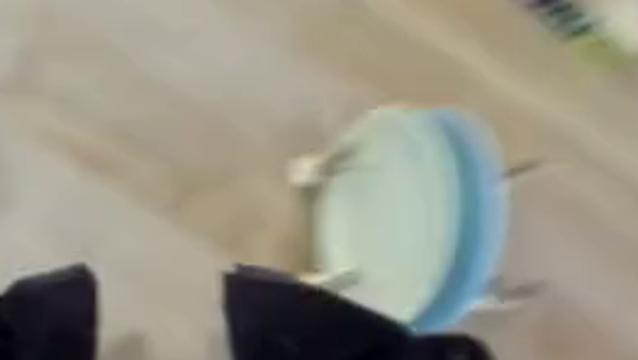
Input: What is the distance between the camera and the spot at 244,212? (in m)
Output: 0.504 m
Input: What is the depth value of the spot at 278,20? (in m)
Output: 0.536 m
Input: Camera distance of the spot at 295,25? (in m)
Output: 0.539 m
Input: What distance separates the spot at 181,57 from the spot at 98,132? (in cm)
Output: 6.6 cm
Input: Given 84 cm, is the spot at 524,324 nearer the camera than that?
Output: yep
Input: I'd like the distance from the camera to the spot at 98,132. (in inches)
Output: 19.1 in
